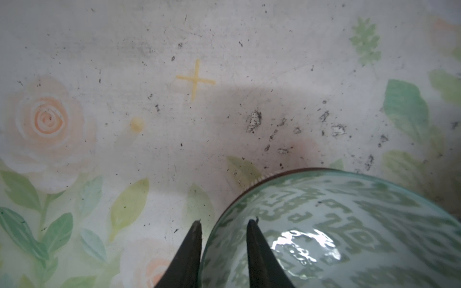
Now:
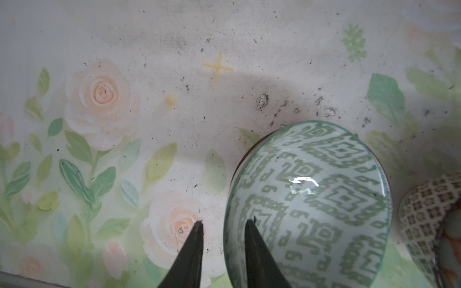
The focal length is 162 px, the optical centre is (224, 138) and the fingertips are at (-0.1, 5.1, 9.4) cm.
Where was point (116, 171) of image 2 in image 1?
[73, 219]
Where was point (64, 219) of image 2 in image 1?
[11, 281]
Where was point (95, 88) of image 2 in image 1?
[37, 114]
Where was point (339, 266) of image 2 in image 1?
out of view
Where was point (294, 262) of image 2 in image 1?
out of view
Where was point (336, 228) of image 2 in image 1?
out of view
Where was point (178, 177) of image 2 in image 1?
[153, 222]
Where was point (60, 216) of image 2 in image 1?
[5, 278]
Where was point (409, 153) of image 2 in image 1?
[436, 175]
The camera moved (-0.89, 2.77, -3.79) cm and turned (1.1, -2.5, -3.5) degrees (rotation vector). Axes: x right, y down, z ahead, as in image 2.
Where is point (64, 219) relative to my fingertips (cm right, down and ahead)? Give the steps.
Match in image 1: (11, 281)
Lens distortion: small
With the camera's turn undone = (11, 281) rotated by (-1.1, 2.5, 3.5) degrees = (18, 266)
Disparity in y = 266 − 219 = 47 px
Pixels from centre = 266 − 138 = 128 px
Depth = (focal length × move down − pixels from centre × move ahead) / disparity = (162 × 2.77 − 128 × (-3.79)) / 47 = (448.74 − (-485.12)) / 47 = 933.86 / 47 = 19.9 cm
Right of the camera ≈ -19.8 cm
Down from the camera ≈ 9.3 cm
From the fingertips = (right, down, depth) − fingertips = (-19.8, 9.3, 19.9) − (-0.1, 5.1, 9.4) = (-19.7, 4.2, 10.5) cm
Between the fingers? no
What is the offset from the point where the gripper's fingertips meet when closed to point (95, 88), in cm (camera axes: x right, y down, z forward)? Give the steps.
Match in image 1: (37, 114)
Lens distortion: small
With the camera's turn undone = (37, 114) rotated by (-1.1, 2.5, 3.5) degrees = (55, 108)
Disparity in x = 55 − 95 = -40 px
Pixels from centre = 55 − 224 = -169 px
Depth = (focal length × move right − pixels from centre × move ahead) / disparity = (162 × (-0.89) − (-169) × (-3.79)) / (-40) = (-144.18 − 640.51) / (-40) = -784.69 / (-40) = 19.6 cm
Right of the camera ≈ -15.6 cm
Down from the camera ≈ -5.7 cm
From the fingertips = (right, down, depth) − fingertips = (-15.6, -5.7, 19.6) − (-0.1, 5.1, 9.4) = (-15.5, -10.8, 10.2) cm
Between the fingers? no
